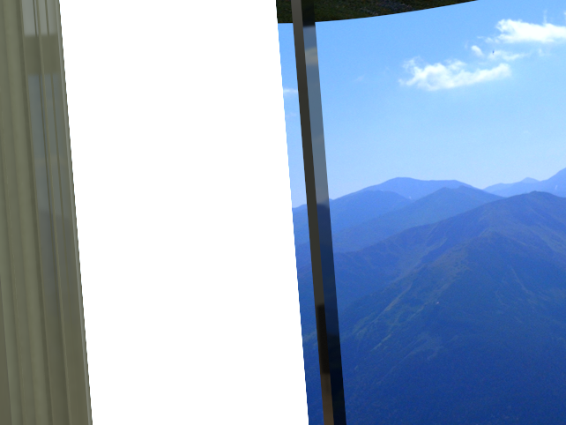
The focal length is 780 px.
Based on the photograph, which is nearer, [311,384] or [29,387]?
[29,387]

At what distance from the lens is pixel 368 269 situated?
29.9 feet

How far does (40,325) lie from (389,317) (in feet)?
19.8

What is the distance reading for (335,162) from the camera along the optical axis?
9195 millimetres

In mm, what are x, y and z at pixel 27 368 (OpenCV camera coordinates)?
(-1149, 704, 3554)

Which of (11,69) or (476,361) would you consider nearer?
(11,69)

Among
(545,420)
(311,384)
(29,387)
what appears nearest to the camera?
(29,387)

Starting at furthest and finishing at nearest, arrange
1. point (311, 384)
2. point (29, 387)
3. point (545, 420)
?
1. point (311, 384)
2. point (545, 420)
3. point (29, 387)

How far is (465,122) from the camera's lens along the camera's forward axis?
8873 mm

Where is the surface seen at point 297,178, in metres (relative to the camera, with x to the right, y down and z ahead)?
(0.17, -0.39, 9.16)

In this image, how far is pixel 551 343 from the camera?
332 inches

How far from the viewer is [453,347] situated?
8.85m

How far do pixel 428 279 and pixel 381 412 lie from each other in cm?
165

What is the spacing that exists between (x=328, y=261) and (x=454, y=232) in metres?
6.13

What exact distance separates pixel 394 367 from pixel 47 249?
6.23 m

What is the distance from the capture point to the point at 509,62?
28.5 ft

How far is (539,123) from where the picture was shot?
8.54 metres

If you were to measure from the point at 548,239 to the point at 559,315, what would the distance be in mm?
840

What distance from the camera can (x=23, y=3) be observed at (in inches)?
139

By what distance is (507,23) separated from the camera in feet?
28.6

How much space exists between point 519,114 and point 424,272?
2.06 meters

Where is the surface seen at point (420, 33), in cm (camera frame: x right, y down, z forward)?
(160, -207, 908)
